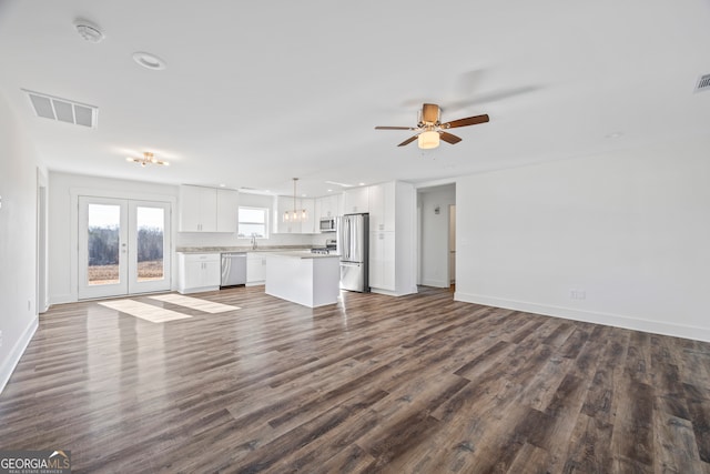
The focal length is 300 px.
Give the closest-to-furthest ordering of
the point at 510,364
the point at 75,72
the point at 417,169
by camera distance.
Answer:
the point at 75,72 < the point at 510,364 < the point at 417,169

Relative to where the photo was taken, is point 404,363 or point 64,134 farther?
point 64,134

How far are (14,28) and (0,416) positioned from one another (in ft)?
8.31

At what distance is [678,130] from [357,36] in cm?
413

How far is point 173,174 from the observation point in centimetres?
582

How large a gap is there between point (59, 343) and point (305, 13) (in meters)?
4.46

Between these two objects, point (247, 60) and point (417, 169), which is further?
point (417, 169)

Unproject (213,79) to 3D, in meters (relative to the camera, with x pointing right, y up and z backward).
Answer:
(-1.12, 1.25, -2.35)

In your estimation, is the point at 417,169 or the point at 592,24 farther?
the point at 417,169

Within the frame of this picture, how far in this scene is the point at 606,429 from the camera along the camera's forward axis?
6.51 ft

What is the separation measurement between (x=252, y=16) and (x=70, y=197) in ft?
21.3

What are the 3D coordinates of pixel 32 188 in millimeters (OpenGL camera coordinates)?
(-4182, 633, -3854)

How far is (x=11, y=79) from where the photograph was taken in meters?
2.33

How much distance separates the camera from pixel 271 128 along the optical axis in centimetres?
337

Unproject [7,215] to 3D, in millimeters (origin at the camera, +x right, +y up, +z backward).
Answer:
(-3100, 188, -2646)

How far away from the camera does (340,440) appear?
73.1 inches

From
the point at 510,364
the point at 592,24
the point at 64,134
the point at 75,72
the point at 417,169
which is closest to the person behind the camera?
the point at 592,24

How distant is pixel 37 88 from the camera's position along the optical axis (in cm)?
248

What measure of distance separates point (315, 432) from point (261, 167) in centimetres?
432

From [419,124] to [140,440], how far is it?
3171 millimetres

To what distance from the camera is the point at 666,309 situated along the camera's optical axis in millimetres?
3936

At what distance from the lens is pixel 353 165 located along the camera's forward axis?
5.15 m

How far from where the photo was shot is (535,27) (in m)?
1.78
